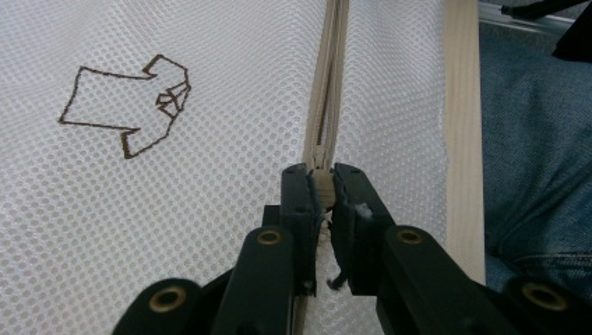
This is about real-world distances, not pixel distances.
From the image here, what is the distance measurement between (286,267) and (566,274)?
23.1cm

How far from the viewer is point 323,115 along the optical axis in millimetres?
148

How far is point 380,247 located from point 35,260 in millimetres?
149

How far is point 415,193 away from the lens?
0.150m

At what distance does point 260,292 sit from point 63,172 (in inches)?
5.59

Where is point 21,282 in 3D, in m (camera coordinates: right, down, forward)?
(-0.117, 0.049, 0.129)

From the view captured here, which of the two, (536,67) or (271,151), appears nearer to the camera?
(271,151)

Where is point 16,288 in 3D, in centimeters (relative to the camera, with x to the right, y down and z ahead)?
(-11.9, 5.1, 12.8)

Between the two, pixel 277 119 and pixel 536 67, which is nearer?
pixel 277 119

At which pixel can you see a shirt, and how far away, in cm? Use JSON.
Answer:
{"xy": [126, 105], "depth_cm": 16.2}

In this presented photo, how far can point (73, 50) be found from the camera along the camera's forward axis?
17.1 cm

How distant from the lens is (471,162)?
0.162 meters

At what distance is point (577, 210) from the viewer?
0.690ft

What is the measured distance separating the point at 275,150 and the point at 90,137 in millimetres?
96

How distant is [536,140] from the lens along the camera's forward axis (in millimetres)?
228

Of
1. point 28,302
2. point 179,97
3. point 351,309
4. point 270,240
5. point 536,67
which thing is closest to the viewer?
point 270,240

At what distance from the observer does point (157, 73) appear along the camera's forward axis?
0.170 meters

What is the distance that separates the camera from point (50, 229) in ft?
0.449

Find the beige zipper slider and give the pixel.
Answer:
(321, 183)
